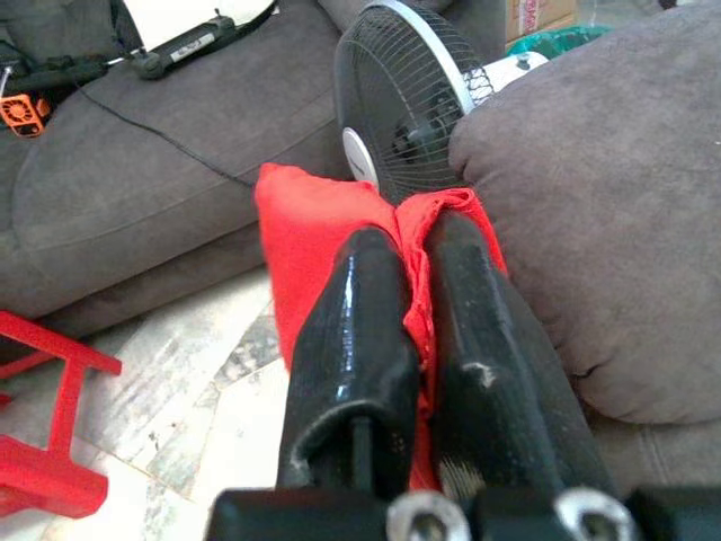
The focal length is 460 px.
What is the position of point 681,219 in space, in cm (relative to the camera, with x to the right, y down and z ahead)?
(18.2, -2.6, 26.0)

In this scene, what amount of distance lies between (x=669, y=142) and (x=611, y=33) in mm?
130

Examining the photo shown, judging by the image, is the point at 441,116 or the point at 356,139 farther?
the point at 356,139

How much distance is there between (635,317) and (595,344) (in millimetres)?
27

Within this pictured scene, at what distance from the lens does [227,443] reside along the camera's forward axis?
845 mm

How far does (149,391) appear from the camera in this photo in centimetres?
96.6

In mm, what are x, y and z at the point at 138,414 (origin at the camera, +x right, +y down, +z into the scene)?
(-458, 308, 941)

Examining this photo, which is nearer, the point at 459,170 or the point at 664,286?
the point at 664,286

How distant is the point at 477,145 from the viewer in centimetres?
34.0

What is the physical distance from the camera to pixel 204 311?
105.7 cm

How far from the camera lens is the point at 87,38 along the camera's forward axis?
1000 millimetres

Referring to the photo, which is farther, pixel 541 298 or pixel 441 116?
pixel 441 116

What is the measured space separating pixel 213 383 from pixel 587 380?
2.624ft

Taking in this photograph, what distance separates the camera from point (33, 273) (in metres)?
0.812

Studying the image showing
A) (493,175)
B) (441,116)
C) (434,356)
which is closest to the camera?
(434,356)

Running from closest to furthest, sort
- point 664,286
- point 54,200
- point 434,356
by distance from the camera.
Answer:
point 434,356, point 664,286, point 54,200

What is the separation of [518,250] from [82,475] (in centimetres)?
89.4

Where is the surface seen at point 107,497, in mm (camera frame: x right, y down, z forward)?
(-470, 432, 849)

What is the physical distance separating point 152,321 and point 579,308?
1.027 m

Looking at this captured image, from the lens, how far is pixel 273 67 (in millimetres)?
773

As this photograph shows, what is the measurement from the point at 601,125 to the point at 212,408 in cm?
83.9

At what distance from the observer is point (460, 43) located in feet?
1.562

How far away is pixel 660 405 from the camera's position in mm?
279
